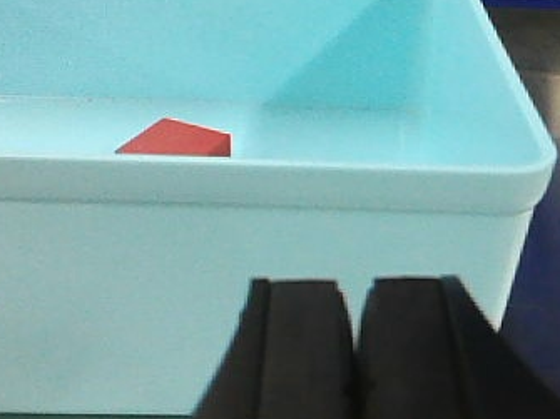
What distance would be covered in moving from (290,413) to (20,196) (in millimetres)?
159

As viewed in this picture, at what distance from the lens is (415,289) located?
10.7 centimetres

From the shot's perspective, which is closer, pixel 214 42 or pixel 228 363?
pixel 228 363

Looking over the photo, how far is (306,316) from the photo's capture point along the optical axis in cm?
10.4

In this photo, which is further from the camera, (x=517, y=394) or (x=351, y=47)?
(x=351, y=47)

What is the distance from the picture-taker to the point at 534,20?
23.01 inches

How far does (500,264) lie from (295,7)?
227mm

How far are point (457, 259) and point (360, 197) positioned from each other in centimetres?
3.6

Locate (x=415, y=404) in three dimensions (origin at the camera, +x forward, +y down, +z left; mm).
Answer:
(88, 20, -14)

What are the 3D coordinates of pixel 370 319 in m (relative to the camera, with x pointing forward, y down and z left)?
(0.101, 0.013, -0.011)

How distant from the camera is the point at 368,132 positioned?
429 millimetres

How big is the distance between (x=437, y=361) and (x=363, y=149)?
325 mm

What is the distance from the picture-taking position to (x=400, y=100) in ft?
1.47

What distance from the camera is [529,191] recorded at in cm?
22.2

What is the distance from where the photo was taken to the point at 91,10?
0.43 meters

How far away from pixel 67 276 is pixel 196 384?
0.179ft

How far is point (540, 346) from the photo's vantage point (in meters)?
0.31

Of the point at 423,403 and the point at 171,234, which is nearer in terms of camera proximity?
the point at 423,403

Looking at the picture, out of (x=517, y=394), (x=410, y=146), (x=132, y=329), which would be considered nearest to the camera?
(x=517, y=394)

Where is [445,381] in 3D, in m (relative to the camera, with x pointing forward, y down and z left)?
(0.091, 0.018, -0.018)

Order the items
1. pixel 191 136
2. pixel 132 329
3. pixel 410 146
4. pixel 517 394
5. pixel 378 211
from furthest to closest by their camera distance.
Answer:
1. pixel 410 146
2. pixel 191 136
3. pixel 132 329
4. pixel 378 211
5. pixel 517 394

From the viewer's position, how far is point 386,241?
233 mm

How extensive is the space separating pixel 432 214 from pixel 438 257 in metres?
0.02
